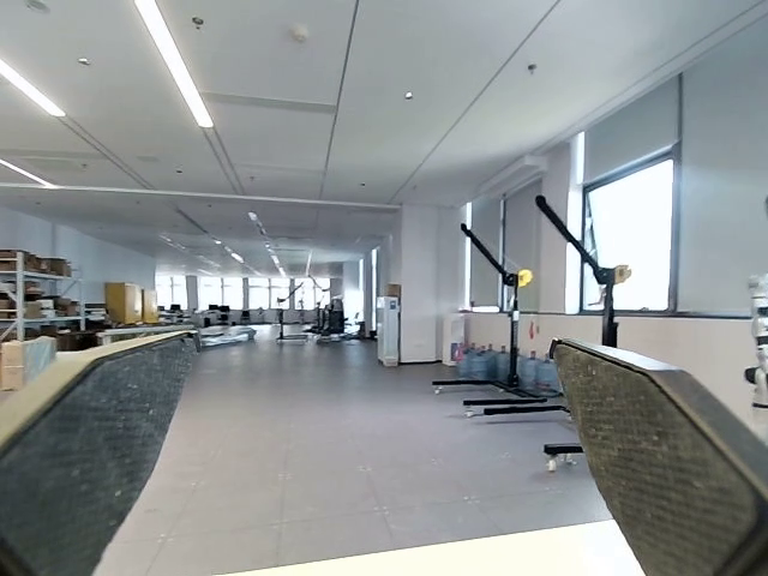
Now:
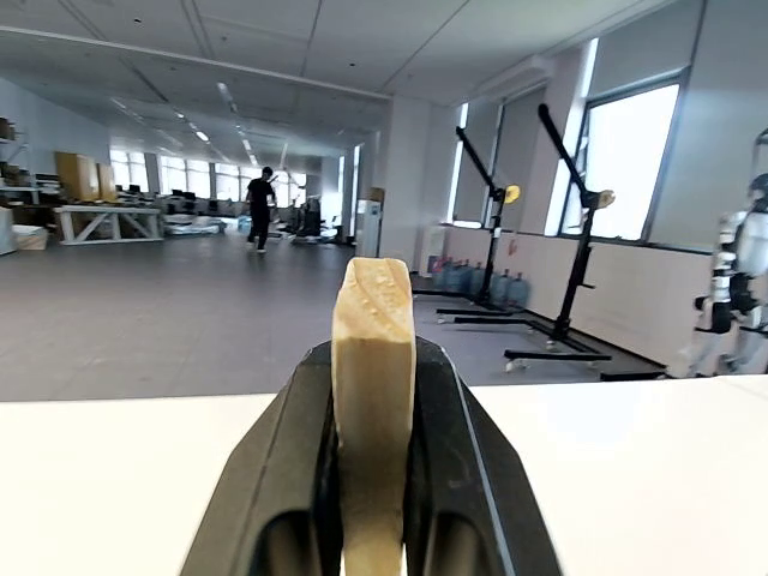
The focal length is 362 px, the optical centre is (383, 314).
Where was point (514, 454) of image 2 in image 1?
out of view
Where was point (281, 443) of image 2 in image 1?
out of view
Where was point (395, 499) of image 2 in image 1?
out of view
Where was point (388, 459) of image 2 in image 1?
out of view
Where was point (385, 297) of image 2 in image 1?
out of view
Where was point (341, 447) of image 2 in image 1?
out of view
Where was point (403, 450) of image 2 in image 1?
out of view
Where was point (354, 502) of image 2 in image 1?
out of view
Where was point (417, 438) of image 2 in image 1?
out of view
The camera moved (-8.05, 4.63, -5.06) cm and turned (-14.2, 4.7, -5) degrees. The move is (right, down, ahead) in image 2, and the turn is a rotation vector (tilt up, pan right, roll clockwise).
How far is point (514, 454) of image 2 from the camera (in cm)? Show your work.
In image 1: out of view, so can't triangulate
Depth by eye ≈ 5.9 cm
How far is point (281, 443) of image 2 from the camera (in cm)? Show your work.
In image 1: out of view, so can't triangulate
Depth by eye ≈ 5.9 cm
